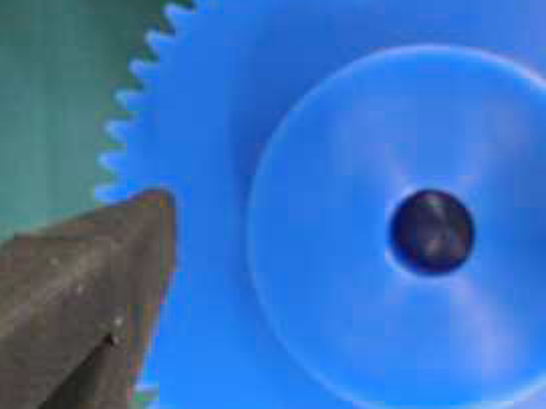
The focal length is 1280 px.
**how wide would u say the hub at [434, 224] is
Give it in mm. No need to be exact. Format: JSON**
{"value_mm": 11}

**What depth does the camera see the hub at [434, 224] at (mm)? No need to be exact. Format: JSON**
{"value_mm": 166}

